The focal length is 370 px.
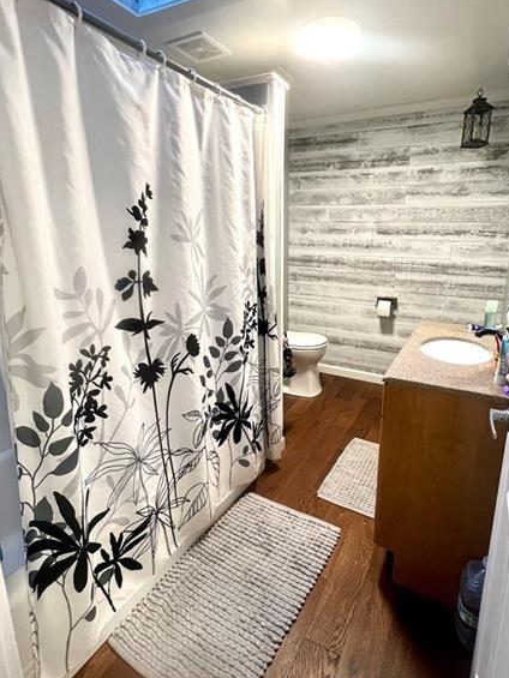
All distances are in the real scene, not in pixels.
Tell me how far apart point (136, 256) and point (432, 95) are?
231 centimetres

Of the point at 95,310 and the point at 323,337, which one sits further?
the point at 323,337

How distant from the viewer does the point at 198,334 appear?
5.22 ft

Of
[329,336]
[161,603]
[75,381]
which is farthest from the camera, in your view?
[329,336]

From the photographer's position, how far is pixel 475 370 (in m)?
1.39

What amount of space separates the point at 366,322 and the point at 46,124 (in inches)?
104

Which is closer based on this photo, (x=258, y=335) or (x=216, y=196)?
(x=216, y=196)

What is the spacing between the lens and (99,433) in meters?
1.26

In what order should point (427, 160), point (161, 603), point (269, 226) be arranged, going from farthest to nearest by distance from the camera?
1. point (427, 160)
2. point (269, 226)
3. point (161, 603)

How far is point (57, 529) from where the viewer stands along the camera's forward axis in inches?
46.3

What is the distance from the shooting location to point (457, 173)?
2.41 meters

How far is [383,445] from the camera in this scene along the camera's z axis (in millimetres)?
1434

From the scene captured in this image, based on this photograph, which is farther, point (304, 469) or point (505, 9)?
point (304, 469)

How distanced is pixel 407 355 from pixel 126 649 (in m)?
1.50

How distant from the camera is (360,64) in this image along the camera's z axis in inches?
73.2

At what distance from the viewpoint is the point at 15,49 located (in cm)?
90

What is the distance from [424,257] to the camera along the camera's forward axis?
8.78 ft

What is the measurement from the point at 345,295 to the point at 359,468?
1484 millimetres

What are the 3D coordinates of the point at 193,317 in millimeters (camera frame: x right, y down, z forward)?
(-243, -97, 1548)

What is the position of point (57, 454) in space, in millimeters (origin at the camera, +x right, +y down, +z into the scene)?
(-556, 322, 1131)

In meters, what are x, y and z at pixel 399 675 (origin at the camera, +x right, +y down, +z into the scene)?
(0.48, 1.09, 1.24)

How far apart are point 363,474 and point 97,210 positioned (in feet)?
6.28

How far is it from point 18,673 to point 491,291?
2904 mm
